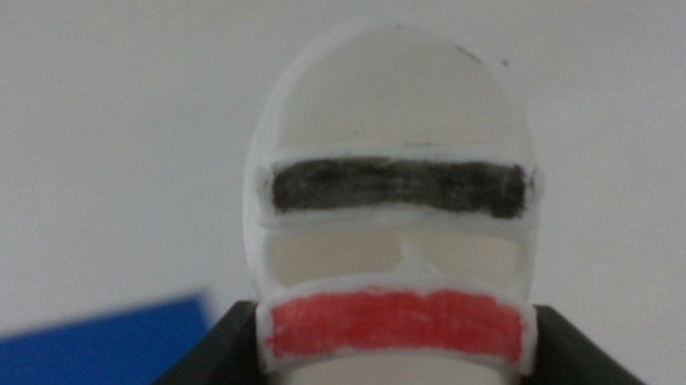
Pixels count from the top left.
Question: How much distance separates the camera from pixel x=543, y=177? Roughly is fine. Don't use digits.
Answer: Two hundred eighteen millimetres.

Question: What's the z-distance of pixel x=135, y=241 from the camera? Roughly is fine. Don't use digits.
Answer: Two hundred thirty-four millimetres.

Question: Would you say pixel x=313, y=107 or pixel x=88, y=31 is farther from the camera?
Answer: Pixel x=88, y=31.

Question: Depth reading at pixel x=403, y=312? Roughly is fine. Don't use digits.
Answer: Ninety millimetres.

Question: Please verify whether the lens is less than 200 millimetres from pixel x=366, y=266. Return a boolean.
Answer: True

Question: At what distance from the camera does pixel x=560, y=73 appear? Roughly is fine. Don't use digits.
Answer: Two hundred sixteen millimetres.

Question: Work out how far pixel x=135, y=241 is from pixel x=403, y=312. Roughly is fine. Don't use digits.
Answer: One hundred sixty-nine millimetres.

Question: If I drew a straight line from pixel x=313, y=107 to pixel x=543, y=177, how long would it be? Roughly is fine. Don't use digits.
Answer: One hundred forty-three millimetres.

